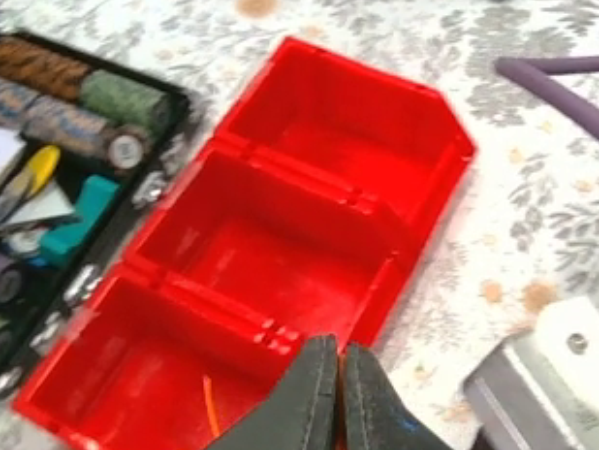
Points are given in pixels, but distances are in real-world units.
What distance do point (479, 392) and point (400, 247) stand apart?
1.162 ft

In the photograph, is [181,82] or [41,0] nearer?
[181,82]

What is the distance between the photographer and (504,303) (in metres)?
0.586

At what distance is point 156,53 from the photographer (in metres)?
0.744

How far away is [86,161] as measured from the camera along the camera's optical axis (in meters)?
0.645

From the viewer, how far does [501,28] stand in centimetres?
74.2

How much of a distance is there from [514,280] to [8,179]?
424mm

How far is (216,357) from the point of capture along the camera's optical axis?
55.8cm

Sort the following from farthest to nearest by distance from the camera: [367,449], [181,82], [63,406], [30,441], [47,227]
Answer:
[181,82]
[47,227]
[30,441]
[63,406]
[367,449]

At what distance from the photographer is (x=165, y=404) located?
556mm

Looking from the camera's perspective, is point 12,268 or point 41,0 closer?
point 12,268

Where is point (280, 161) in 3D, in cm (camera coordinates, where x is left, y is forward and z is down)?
(1.4, 57.1, -4.6)

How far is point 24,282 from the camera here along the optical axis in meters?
0.594

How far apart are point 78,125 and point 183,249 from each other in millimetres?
146

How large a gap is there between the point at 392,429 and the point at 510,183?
580 mm

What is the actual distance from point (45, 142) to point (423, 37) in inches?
14.19

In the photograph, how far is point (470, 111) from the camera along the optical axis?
689mm

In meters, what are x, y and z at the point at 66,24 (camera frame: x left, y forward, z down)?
(0.227, 0.770, -0.196)

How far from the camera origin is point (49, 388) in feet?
1.627

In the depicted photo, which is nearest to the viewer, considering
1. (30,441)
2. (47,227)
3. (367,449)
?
(367,449)

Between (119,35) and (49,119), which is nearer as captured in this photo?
(49,119)

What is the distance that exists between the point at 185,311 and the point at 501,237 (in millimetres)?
268

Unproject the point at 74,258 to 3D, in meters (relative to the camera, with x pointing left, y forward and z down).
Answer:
(0.168, 0.583, 0.026)
